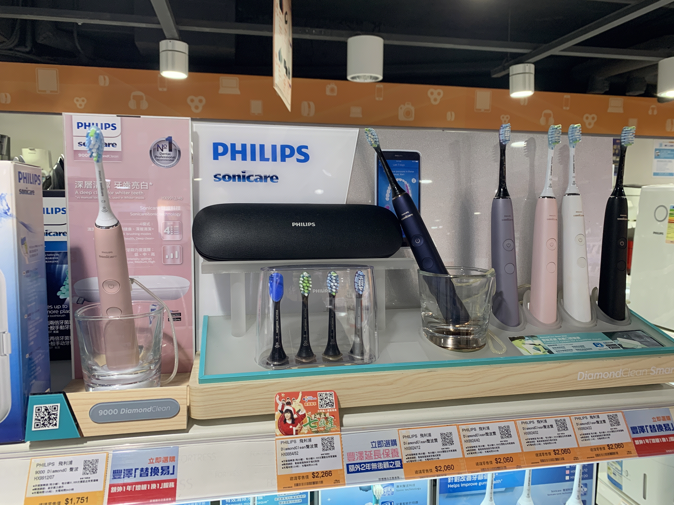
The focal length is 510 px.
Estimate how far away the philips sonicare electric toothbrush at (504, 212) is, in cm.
61.8
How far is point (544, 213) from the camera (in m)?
0.61
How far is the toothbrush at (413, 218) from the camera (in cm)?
59.1
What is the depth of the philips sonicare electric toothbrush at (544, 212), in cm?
62.8
